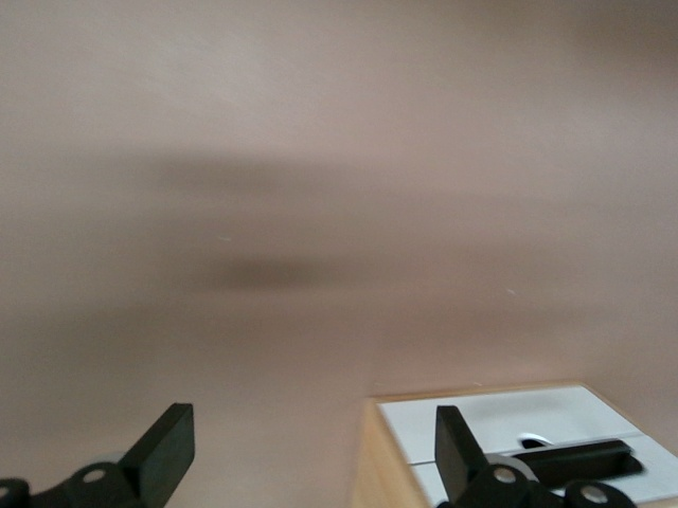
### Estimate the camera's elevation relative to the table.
40.9 cm.

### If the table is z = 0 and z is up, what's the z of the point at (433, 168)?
0.0 cm.

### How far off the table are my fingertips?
27.7 cm.

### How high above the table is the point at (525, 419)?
6.9 cm.

